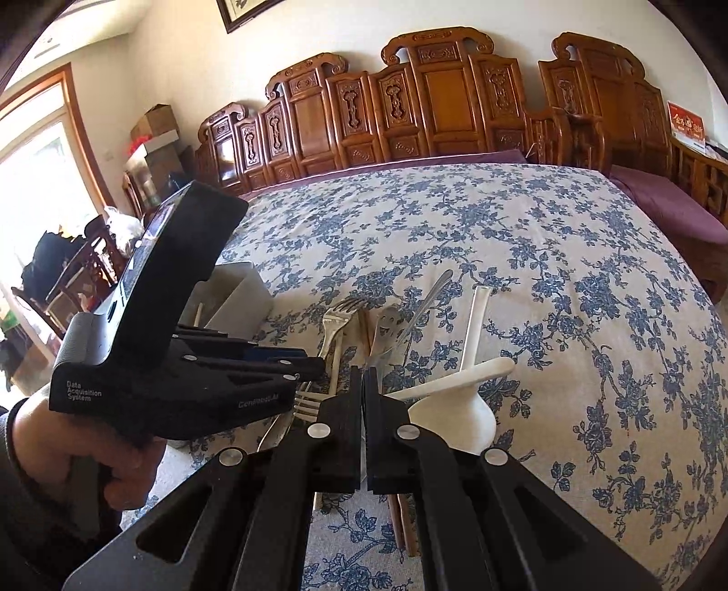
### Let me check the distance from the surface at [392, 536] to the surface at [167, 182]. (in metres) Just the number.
2.19

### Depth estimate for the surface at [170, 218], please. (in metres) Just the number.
0.08

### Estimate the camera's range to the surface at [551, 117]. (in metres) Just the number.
0.48

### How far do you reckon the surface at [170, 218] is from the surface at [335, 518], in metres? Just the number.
0.17

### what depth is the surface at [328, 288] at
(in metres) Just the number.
0.30

